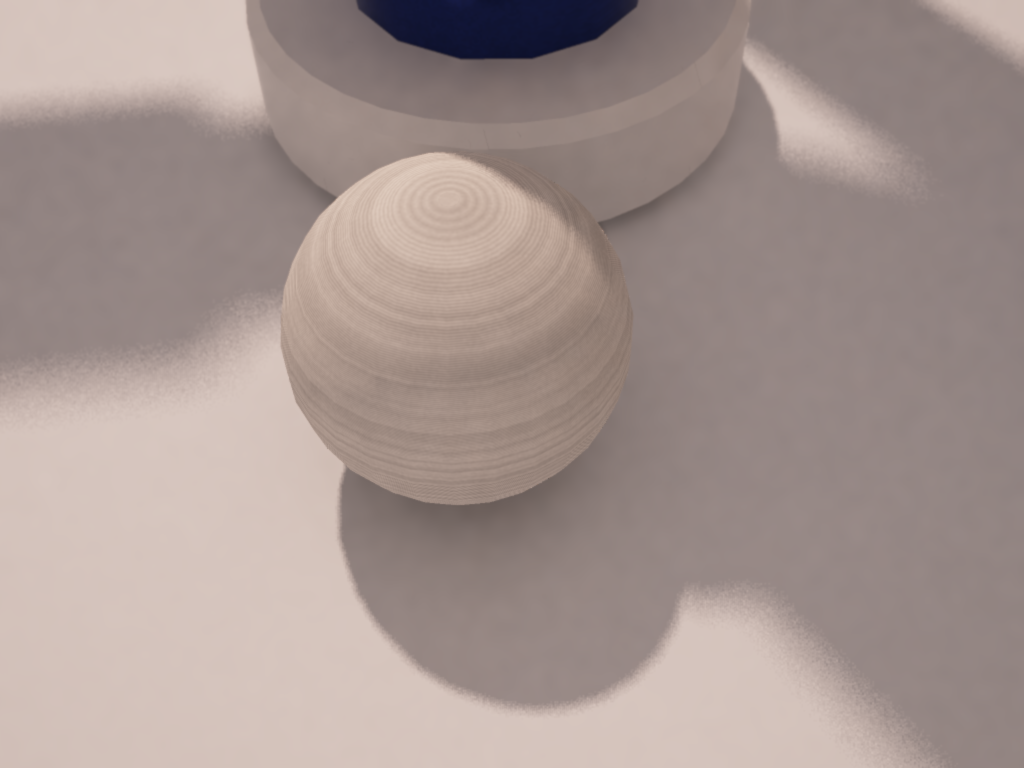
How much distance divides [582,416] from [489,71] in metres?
0.103

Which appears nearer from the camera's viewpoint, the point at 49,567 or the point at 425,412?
the point at 425,412

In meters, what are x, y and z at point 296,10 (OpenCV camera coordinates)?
(-0.053, -0.092, 0.284)

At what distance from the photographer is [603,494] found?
0.238 m

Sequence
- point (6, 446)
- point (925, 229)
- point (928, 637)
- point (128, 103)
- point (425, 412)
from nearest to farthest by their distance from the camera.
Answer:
point (425, 412) < point (928, 637) < point (6, 446) < point (925, 229) < point (128, 103)

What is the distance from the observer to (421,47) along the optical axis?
27.4 centimetres

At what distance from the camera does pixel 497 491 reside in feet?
0.687

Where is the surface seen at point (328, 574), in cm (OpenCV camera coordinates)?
(-3.6, 3.7, 22.7)

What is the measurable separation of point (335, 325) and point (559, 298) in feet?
0.124

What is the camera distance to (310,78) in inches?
10.57

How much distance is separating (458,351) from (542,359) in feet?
0.047

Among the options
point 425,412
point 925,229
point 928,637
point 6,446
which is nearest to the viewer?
point 425,412

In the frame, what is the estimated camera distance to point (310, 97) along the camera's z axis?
268 millimetres

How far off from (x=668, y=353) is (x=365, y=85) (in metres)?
0.093

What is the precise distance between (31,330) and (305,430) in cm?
7.3

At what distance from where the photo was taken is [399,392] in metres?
0.192

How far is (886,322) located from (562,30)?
0.101m

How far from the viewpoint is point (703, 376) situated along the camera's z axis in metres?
0.257

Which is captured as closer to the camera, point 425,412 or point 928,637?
point 425,412

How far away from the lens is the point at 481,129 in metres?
0.257

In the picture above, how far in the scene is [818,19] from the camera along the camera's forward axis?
33.9 centimetres

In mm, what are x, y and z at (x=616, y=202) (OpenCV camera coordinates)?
(25, -44, 279)
